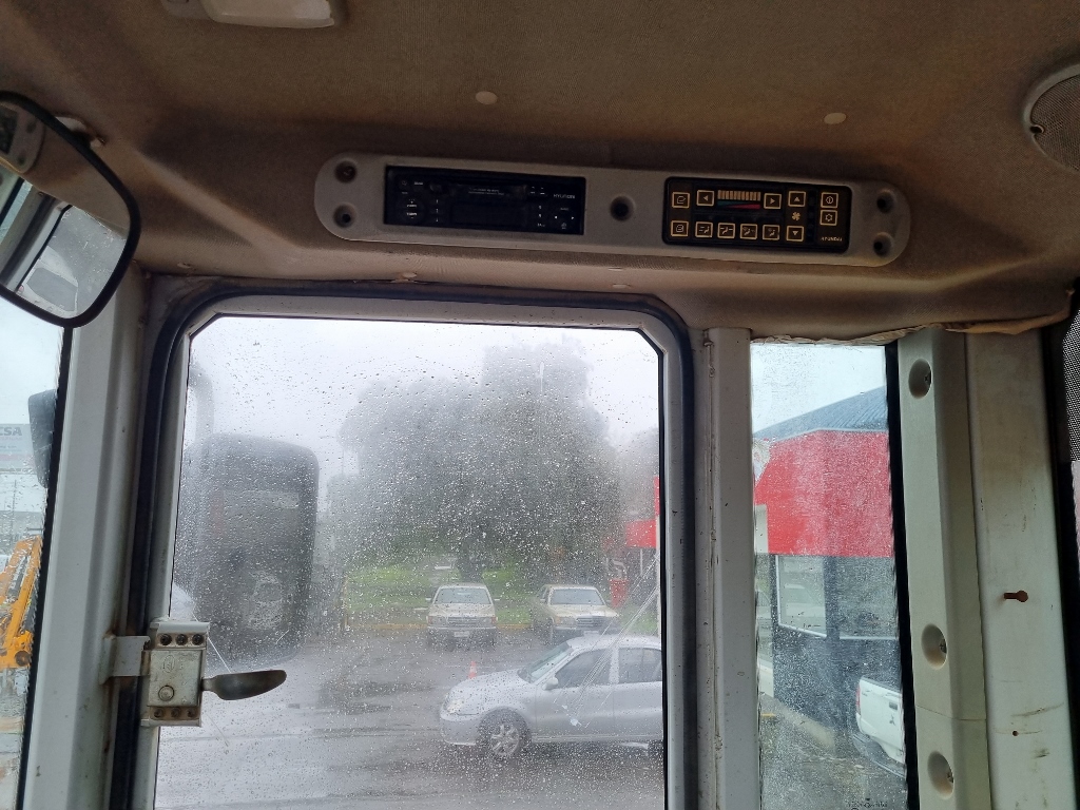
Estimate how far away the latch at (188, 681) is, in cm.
73.6
